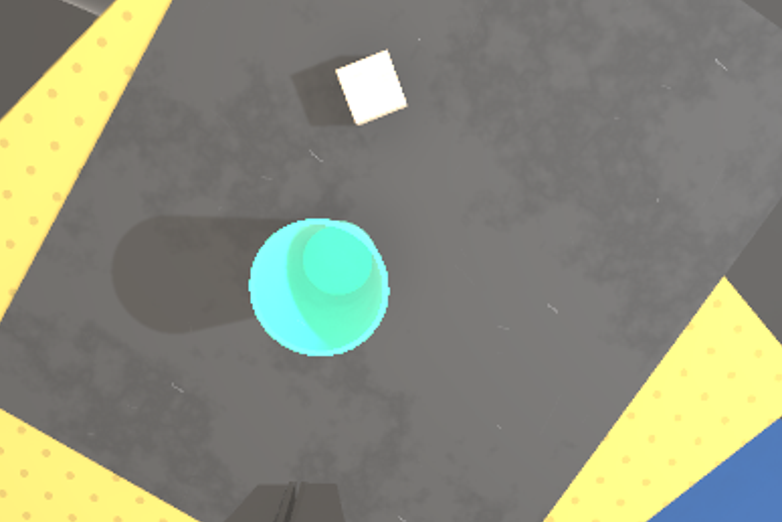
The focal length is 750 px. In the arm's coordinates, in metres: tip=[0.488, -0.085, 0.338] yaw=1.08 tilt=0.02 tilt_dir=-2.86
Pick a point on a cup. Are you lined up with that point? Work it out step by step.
Cup: at (320, 286)
Where the gripper would land: (376, 263)
Error right in the picture ≈ -0.044 m
Error up in the picture ≈ -0.026 m
Picture right, in the arm's axes = (cos(yaw), sin(yaw)) = (cos(1.08), sin(1.08)) = (0.471, 0.882)
Picture up, in the arm's axes = (-sin(yaw), cos(yaw)) = (-0.882, 0.471)
Move = error right × picture right + error up × picture up = -0.044 × (0.471, 0.882) + (-0.026) × (-0.882, 0.471) = (0.002, -0.051) m
New position = tip + move = (0.488, -0.085) + (0.002, -0.051) = (0.490, -0.136) m
Distance to move = √(0.002² + (-0.051)²) = 0.051 m
Lined up (within 0.02 m)? 0.051 ≥ 0.02, so no
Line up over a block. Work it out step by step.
Block: at (370, 88)
Where the gripper would land: (376, 263)
Error right in the picture ≈ -0.004 m
Error up in the picture ≈ 0.105 m
Picture right, in the arm's axes = (cos(yaw), sin(yaw)) = (cos(1.08), sin(1.08)) = (0.471, 0.882)
Picture up, in the arm's axes = (-sin(yaw), cos(yaw)) = (-0.882, 0.471)
Move = error right × picture right + error up × picture up = -0.004 × (0.471, 0.882) + 0.105 × (-0.882, 0.471) = (-0.094, 0.046) m
New position = tip + move = (0.488, -0.085) + (-0.094, 0.046) = (0.394, -0.039) m
Distance to move = √((-0.094)² + 0.046²) = 0.105 m
Lined up before the move (within 0.02 m)? 0.105 ≥ 0.02, so no
